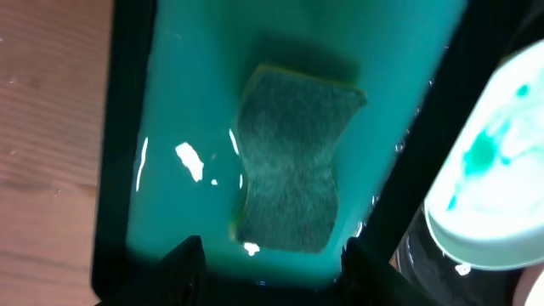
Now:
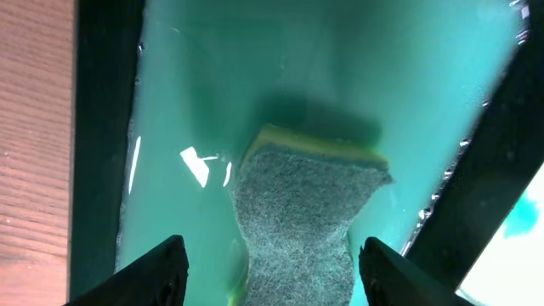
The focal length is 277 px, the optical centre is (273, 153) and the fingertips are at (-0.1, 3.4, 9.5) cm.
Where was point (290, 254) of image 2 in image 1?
[283, 171]
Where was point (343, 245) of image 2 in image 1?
[329, 169]
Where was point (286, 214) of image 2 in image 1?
[279, 131]
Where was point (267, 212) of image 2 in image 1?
[263, 130]
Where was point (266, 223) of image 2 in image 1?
[263, 142]
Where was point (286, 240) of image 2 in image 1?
[280, 156]
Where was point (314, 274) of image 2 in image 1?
[304, 191]
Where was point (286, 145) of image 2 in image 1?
[280, 72]
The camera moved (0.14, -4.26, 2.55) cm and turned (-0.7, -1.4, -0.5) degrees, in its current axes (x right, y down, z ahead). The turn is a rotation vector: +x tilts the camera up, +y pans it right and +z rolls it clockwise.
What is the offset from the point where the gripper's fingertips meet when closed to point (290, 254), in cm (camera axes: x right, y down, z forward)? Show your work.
In image 1: (283, 171)
Lens distortion: small
Corrected for the turn = (283, 171) rotated by (0.7, 1.4, 0.5) degrees = (290, 168)
Parallax in y = 168 - 254 = -86 px
Pixels from centre = 168 - 153 = 15 px
Depth = (focal length × move down - pixels from centre × move ahead) / parallax = (277 × (-4.26) - 15 × 2.55) / (-86) = (-1180.02 - 38.25) / (-86) = -1218.27 / (-86) = 14.2 cm
Right of the camera = (x - centre x) × depth / focal length = (290 - 273) × 14.2 / 277 = 0.9 cm
Down from the camera = (y - centre y) × depth / focal length = (254 - 153) × 14.2 / 277 = 5.2 cm
Offset = (right, down, depth) - fingertips = (0.9, 5.2, 14.2) - (-0.1, 3.4, 9.5) = (1.0, 1.8, 4.7) cm
Between the fingers? no
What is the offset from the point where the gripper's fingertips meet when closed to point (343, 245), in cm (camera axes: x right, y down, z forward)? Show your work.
In image 1: (329, 169)
Lens distortion: small
Corrected for the turn = (329, 169) rotated by (0.7, 1.4, 0.5) degrees = (336, 166)
Parallax in y = 166 - 245 = -79 px
Pixels from centre = 166 - 153 = 13 px
Depth = (focal length × move down - pixels from centre × move ahead) / parallax = (277 × (-4.26) - 13 × 2.55) / (-79) = (-1180.02 - 33.15) / (-79) = -1213.17 / (-79) = 15.4 cm
Right of the camera = (x - centre x) × depth / focal length = (343 - 273) × 15.4 / 277 = 3.9 cm
Down from the camera = (y - centre y) × depth / focal length = (245 - 153) × 15.4 / 277 = 5.1 cm
Offset = (right, down, depth) - fingertips = (3.9, 5.1, 15.4) - (-0.1, 3.4, 9.5) = (4.0, 1.7, 5.9) cm
Between the fingers? no
